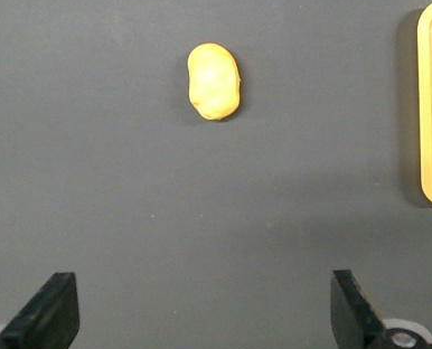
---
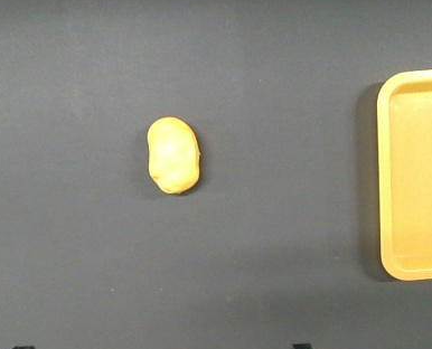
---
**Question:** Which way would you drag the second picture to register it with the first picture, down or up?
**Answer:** up

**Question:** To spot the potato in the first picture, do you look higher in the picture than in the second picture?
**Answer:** yes

